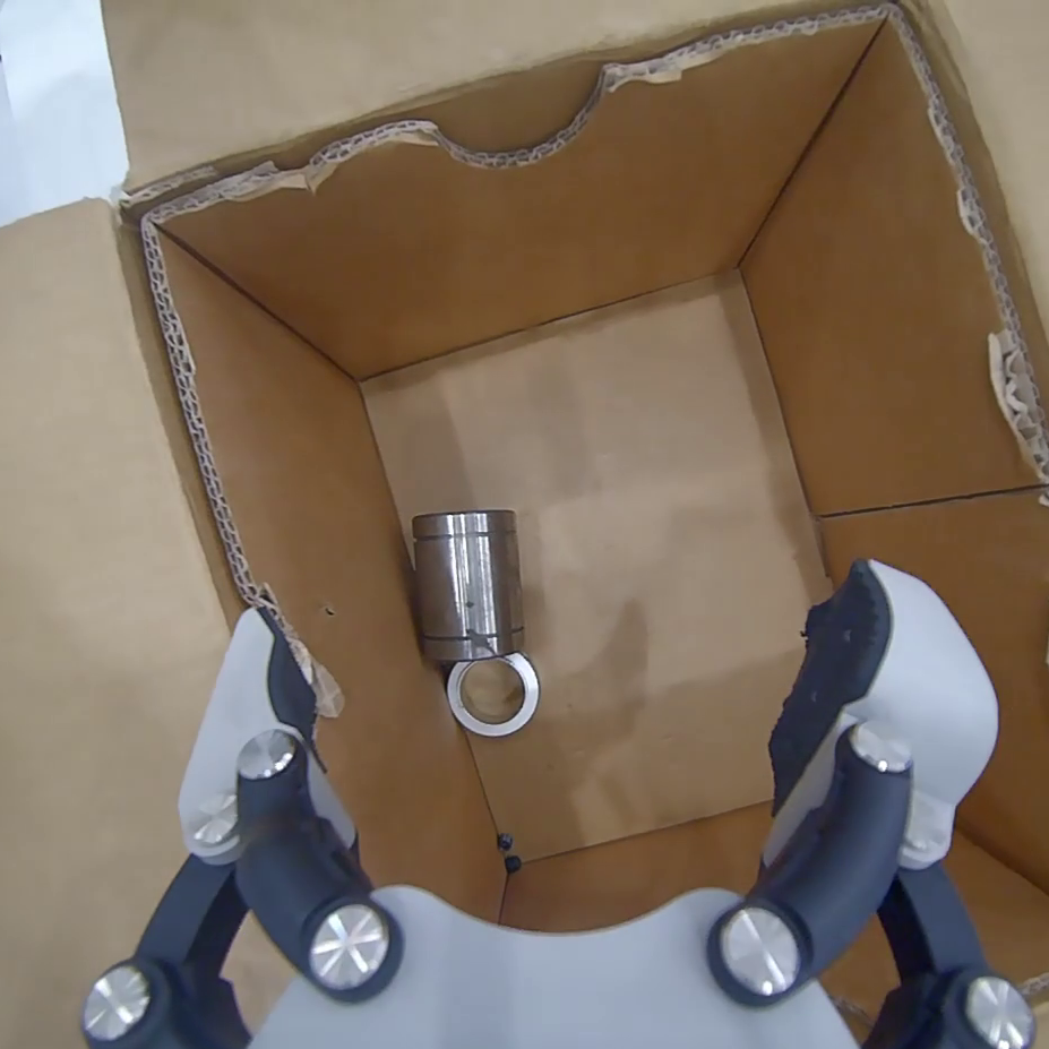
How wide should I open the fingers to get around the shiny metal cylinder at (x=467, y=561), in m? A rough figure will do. approximately 0.05 m
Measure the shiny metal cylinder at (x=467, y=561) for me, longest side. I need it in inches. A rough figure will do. approximately 3 in
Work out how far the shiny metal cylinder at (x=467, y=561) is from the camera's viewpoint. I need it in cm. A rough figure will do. approximately 25 cm
